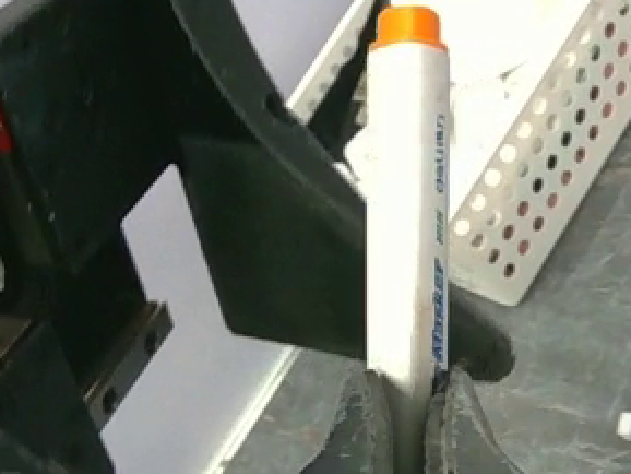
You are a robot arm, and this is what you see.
how much farther is the spot at pixel [522, 413] compared to the spot at pixel [3, 282]
(in mm) Use a full sentence. Relative to the spot at pixel [3, 282], the spot at pixel [522, 413] is further back by 275 millimetres.
Find the distance between the spot at pixel [570, 427] and the camera. (in mm) Use a full sentence. The depth at the spot at pixel [570, 427] is 443 millimetres.
What's the distance from my viewpoint to the spot at pixel [566, 75] (mm)? Use a full sentence. The range from the camera to the spot at pixel [566, 75] is 479 millimetres.
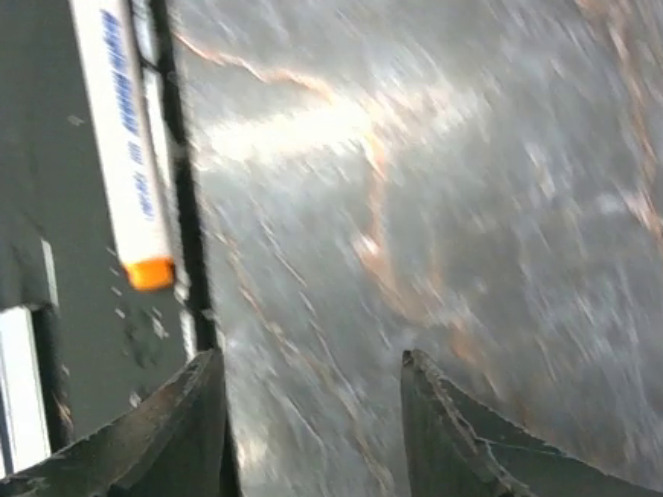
Find the distance between the spot at pixel [454, 202] and the camera. (in mm) Use a full sentence. The depth at the spot at pixel [454, 202] is 166 millimetres.
What's the distance from my viewpoint to the spot at pixel [86, 12] (mm)? Use a full sentence. The range from the camera to the spot at pixel [86, 12] is 174 millimetres.
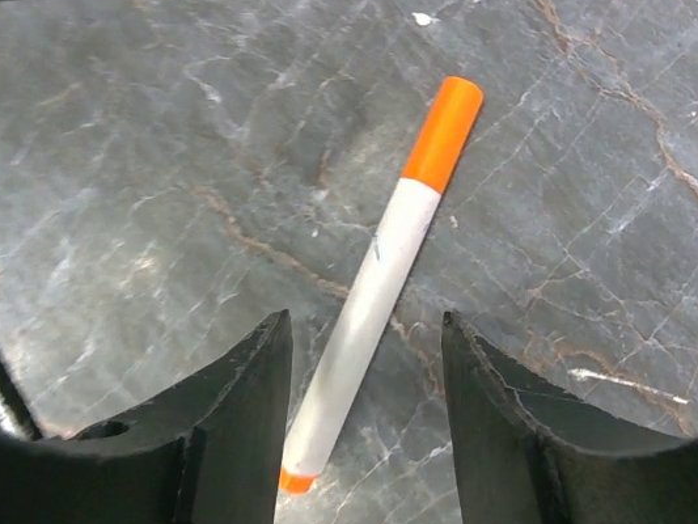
Find the distance between the spot at pixel [419, 265] and the camera. (in mm) Use a full sentence. The depth at the spot at pixel [419, 265] is 162 millimetres.
What's the distance from my viewpoint to the spot at pixel [524, 262] (mm)? Use a full sentence. The range from the camera to the spot at pixel [524, 262] is 159 millimetres.
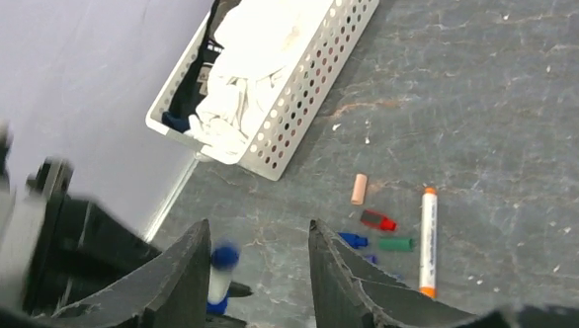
Find the distance between the spot at pixel [166, 77] and the camera. (in mm) Use a full sentence. The depth at the spot at pixel [166, 77] is 625 millimetres.
What's the distance from my viewpoint to the spot at pixel [197, 34] (mm)? Use a full sentence. The range from the camera to the spot at pixel [197, 34] is 599 millimetres.
